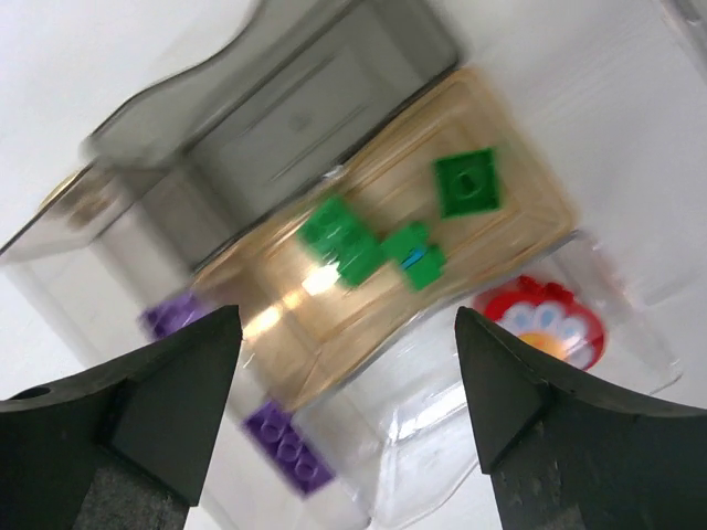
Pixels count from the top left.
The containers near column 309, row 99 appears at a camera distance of 10in.
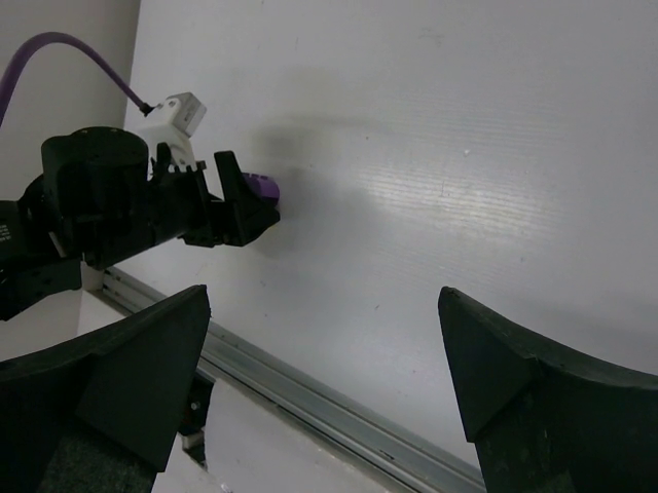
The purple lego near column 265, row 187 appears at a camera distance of 19in.
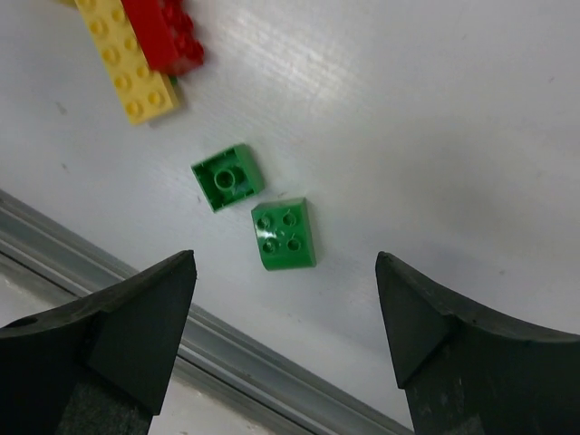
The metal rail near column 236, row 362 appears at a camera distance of 11in.
